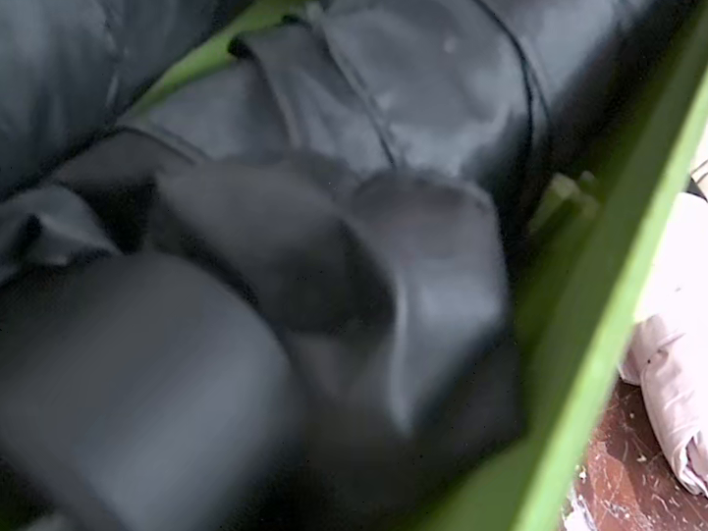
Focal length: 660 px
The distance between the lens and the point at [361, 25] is 0.094 m.
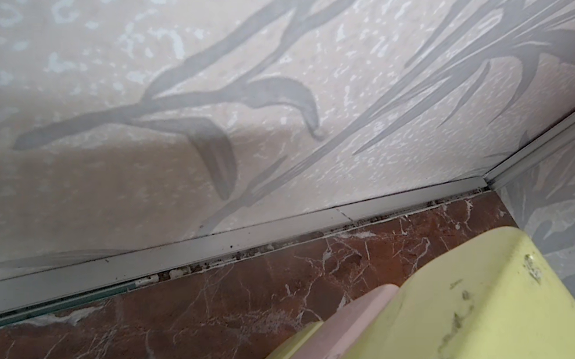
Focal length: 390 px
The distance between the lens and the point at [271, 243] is 0.405 m.
